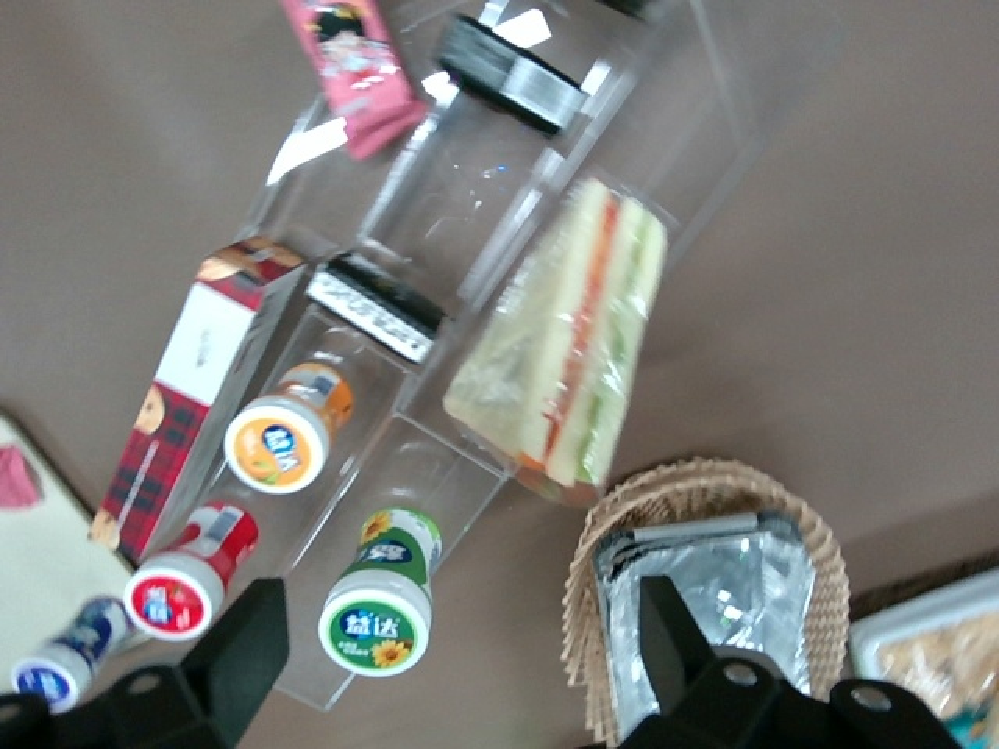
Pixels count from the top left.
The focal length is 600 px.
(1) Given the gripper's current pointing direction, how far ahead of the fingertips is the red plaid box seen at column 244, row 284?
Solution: 222 mm ahead.
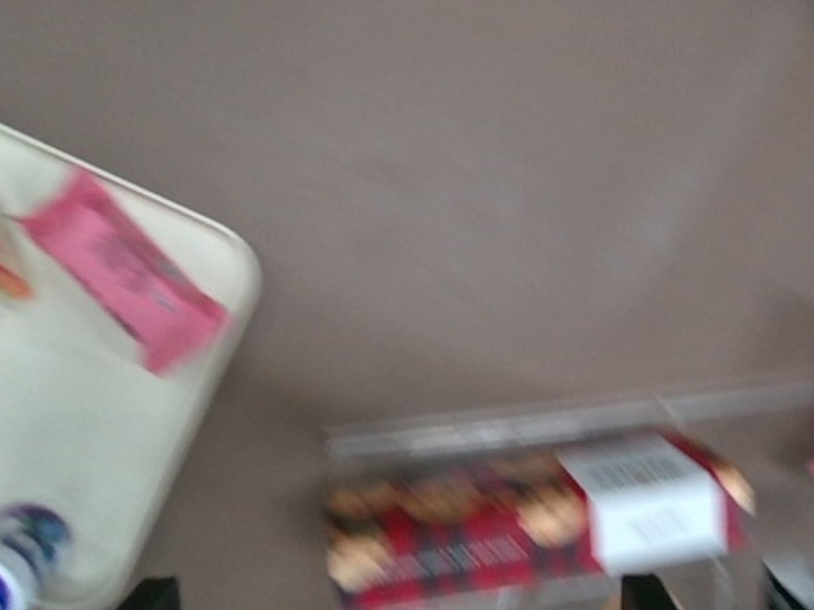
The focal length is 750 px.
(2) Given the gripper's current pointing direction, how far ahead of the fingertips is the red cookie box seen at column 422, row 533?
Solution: 236 mm ahead.
